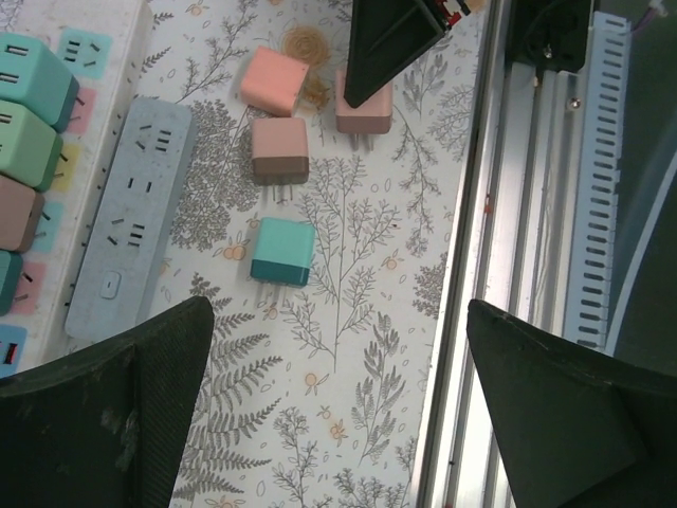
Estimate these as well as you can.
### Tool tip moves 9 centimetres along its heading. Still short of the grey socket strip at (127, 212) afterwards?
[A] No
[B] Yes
[B] Yes

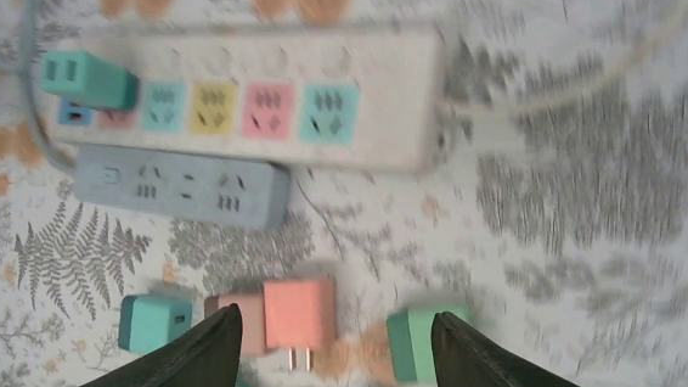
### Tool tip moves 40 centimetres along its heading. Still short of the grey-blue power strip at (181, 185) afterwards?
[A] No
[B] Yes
[A] No

